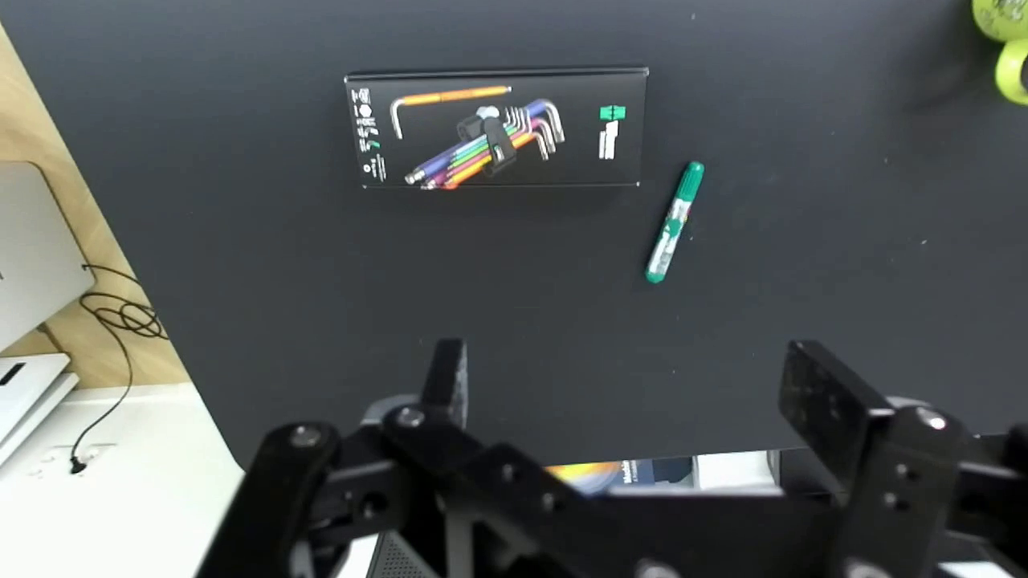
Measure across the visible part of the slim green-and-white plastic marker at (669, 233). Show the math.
True size ≈ 12.0 cm
Edges: (651, 282), (697, 162)
Apparent size = √((697 - 651)² + (282 - 162)²) = 129 px
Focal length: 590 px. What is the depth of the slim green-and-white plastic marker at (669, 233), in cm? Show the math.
Distance from the camera = focal length · true size / apparent size = 590 · 12.0 / 129 = 54.9 cm
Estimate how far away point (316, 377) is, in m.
0.67
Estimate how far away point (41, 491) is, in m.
1.40
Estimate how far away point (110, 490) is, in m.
1.39
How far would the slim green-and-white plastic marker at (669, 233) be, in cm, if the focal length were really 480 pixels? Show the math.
Distance from the camera = focal length · true size / apparent size = 480 · 12.0 / 129 = 44.7 cm
